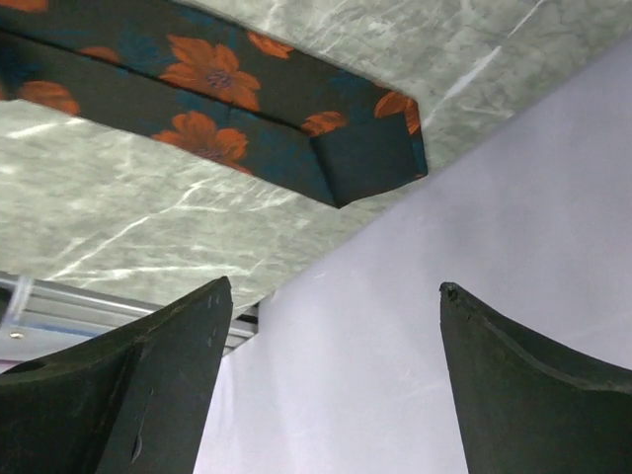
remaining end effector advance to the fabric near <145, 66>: 8 cm.
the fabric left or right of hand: Left.
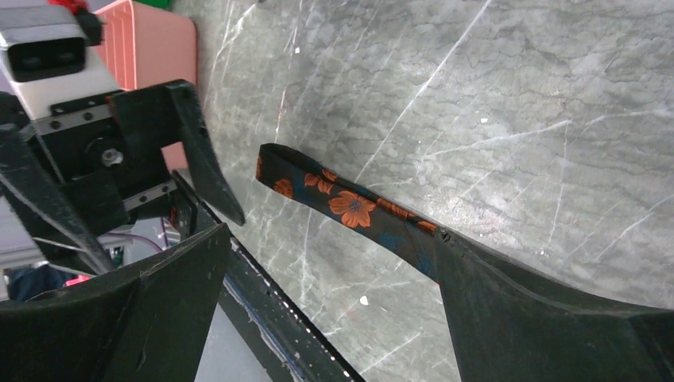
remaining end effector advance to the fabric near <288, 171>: 13 cm.
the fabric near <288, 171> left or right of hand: Left.
